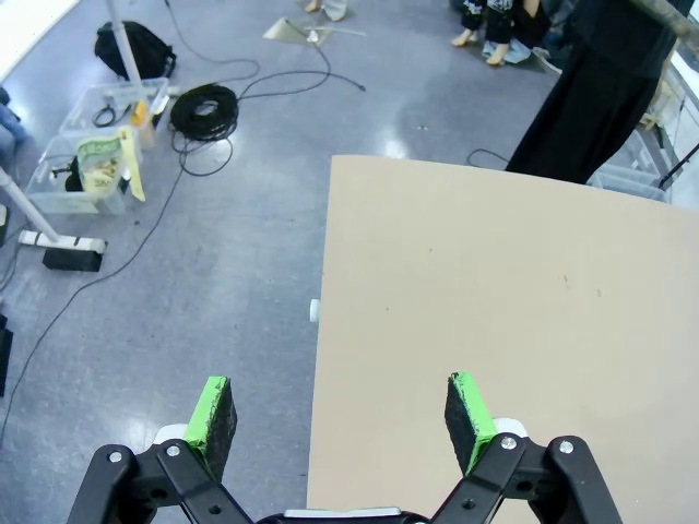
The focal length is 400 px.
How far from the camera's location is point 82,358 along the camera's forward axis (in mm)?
1160

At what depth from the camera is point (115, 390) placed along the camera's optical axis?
1.13 metres

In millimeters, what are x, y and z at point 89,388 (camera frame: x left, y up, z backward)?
(858, -400, -1119)

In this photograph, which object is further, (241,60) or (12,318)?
(241,60)

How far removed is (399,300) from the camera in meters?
0.45

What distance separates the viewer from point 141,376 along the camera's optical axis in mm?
1158

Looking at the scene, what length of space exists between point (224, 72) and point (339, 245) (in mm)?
1870

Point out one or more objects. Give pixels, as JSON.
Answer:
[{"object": "coiled cable", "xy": [202, 107]}]

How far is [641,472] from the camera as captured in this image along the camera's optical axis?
0.36m

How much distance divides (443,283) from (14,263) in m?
1.74

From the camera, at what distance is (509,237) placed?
49.5 centimetres

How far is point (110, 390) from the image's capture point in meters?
1.12

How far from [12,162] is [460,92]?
2.53m

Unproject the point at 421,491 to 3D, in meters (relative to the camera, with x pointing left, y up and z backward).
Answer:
(-0.080, -0.221, -0.348)

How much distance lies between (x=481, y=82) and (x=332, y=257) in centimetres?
199.8

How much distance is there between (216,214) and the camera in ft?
4.77

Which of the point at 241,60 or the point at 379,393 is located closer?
the point at 379,393

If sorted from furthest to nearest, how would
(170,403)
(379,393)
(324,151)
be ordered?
(324,151) → (170,403) → (379,393)
